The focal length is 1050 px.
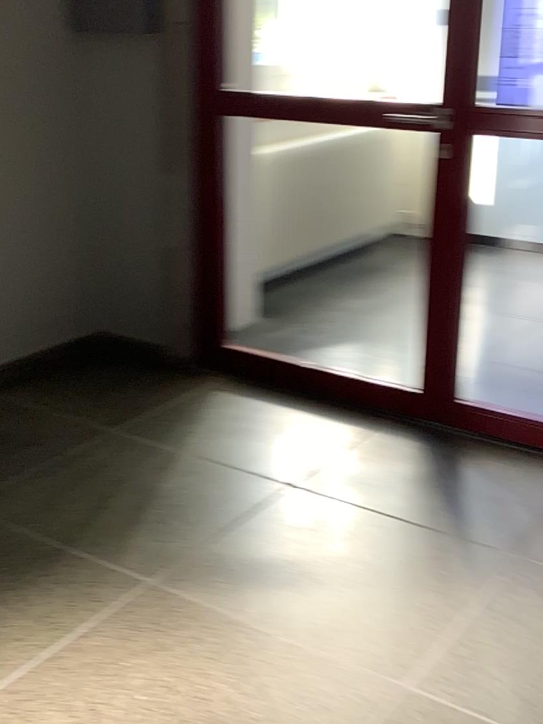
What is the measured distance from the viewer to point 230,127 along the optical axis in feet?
13.6

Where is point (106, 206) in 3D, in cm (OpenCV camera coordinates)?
(-67, -63, 424)

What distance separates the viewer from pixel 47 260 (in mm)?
4150

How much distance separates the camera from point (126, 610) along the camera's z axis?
8.44 feet

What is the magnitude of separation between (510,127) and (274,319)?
1.85 m

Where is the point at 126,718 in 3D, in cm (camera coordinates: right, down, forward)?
(-30, 74, 219)

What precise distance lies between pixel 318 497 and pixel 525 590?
28.1 inches

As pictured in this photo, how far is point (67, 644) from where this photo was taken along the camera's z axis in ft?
7.98

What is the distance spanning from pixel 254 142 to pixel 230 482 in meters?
1.78

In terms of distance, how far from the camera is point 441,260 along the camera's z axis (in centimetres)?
351

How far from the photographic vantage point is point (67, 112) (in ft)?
13.3

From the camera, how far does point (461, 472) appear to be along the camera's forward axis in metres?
3.36

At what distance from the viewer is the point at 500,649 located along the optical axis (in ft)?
8.05

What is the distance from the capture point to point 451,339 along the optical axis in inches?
144

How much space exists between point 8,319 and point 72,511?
1.23 metres

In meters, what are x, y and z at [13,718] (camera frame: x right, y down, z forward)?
(-0.54, 0.74, 2.19)
